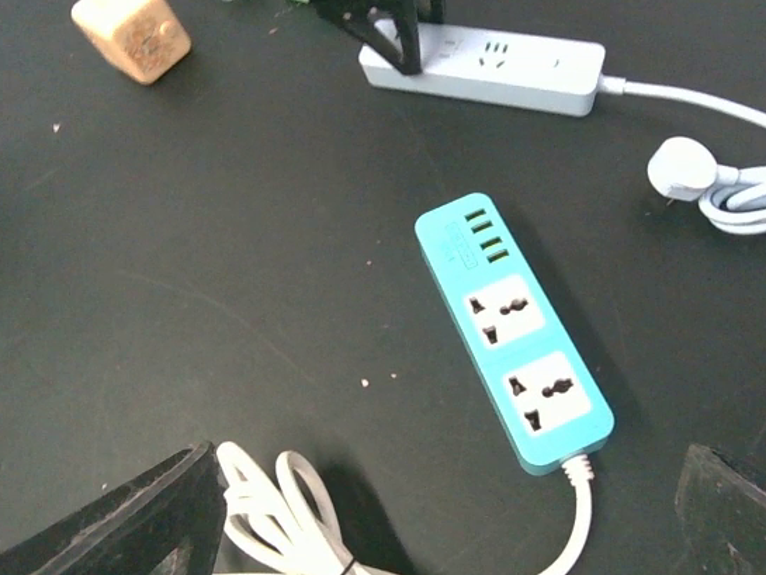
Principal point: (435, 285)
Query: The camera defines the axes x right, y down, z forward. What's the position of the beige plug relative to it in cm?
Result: (-24.1, -20.7, 42.5)
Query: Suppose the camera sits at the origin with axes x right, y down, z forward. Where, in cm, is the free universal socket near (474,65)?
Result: (2.7, -15.5, 38.5)
